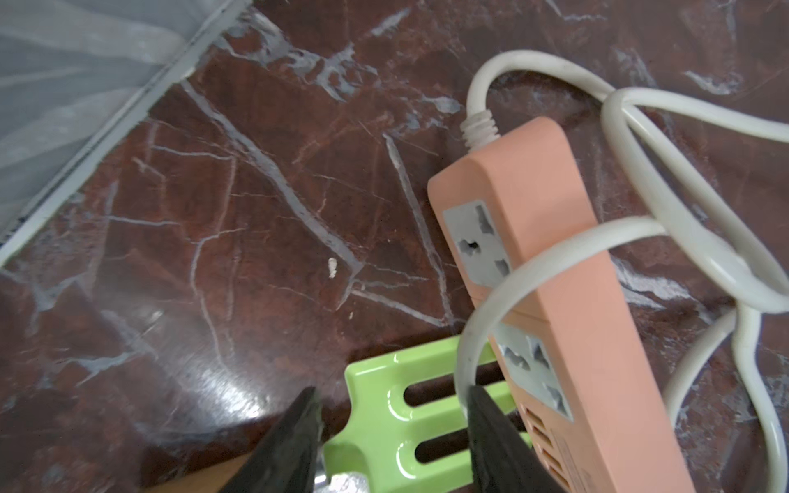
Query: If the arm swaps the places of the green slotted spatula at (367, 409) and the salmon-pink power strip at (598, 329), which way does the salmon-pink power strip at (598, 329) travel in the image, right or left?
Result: left
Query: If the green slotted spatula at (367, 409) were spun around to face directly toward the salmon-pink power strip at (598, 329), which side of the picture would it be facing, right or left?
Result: right
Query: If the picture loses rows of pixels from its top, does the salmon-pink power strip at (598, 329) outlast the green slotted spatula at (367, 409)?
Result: no
